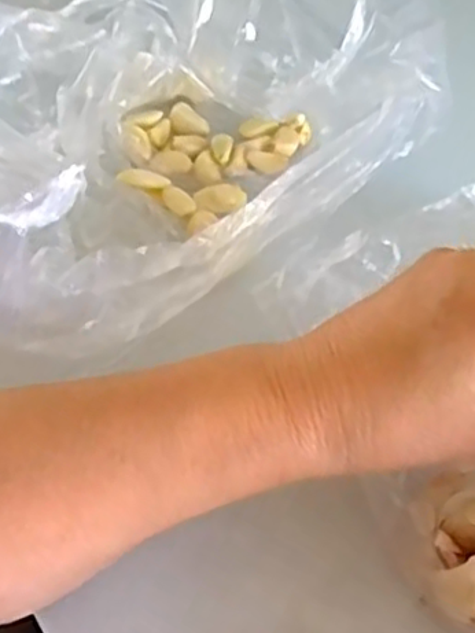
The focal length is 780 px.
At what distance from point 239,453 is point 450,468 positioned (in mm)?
102

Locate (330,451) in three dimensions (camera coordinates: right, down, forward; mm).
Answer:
(29, 42, 241)

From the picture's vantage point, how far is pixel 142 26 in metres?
0.43

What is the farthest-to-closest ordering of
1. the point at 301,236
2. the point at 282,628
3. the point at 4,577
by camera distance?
the point at 301,236
the point at 282,628
the point at 4,577

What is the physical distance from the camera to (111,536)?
0.793 ft

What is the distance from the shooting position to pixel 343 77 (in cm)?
32.2

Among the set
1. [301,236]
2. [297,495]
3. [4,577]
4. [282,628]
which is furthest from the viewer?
[301,236]

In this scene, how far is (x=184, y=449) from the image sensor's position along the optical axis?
0.24 meters

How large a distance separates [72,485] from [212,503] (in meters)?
0.04

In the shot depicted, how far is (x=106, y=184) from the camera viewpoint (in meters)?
0.37

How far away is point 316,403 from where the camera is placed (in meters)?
0.24

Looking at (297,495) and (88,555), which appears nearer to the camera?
(88,555)

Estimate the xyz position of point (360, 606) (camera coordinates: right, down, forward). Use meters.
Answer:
(0.044, 0.103, 0.271)

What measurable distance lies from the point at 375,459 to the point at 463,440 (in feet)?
0.09

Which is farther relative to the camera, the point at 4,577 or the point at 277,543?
the point at 277,543

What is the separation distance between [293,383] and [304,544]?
0.252 ft

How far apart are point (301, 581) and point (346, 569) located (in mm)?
17

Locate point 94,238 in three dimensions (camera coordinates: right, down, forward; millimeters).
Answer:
(-67, -36, 361)

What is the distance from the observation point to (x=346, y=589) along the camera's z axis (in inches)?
10.83

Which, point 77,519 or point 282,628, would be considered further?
point 282,628

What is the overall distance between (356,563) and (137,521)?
0.09m

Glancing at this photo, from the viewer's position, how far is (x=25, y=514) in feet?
0.78

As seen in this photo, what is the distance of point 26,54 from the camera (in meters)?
0.42
